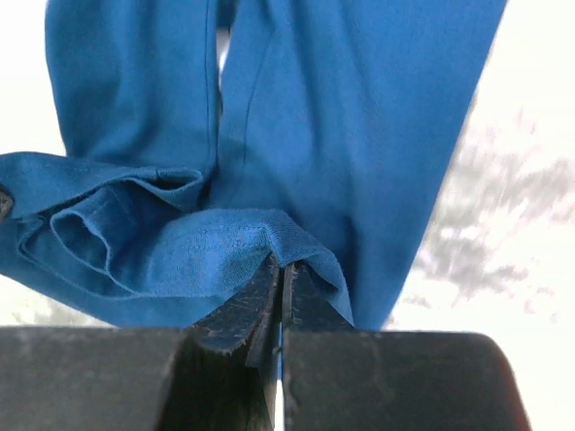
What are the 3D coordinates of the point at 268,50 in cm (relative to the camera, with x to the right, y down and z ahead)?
(-0.9, -7.6, 17.6)

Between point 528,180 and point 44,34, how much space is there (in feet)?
0.802

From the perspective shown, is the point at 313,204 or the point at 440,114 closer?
the point at 440,114

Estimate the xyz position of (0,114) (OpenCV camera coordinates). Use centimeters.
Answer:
(-17.2, -6.1, 23.1)

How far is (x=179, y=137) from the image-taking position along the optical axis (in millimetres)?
196

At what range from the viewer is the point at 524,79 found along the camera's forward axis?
15.7 centimetres

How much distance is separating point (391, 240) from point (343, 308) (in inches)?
1.72

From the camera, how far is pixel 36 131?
229mm

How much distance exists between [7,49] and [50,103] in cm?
3.6

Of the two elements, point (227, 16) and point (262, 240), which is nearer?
point (262, 240)

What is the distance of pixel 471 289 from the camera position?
193 mm

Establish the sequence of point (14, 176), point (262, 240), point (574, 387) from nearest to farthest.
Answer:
point (262, 240) < point (14, 176) < point (574, 387)

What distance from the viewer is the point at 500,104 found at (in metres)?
0.162

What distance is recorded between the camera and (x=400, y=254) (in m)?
0.191

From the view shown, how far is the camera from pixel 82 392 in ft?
0.101

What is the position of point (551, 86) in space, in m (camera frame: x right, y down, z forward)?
(0.111, -0.054, 0.155)

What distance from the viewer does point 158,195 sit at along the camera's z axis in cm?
16.4

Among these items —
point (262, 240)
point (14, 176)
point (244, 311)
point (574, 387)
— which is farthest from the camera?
point (574, 387)

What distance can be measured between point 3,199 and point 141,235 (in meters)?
0.057

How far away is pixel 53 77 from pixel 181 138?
0.071 meters

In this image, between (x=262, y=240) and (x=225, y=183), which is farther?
(x=225, y=183)

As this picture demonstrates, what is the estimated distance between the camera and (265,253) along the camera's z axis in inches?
5.45

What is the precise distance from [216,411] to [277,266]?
78 mm
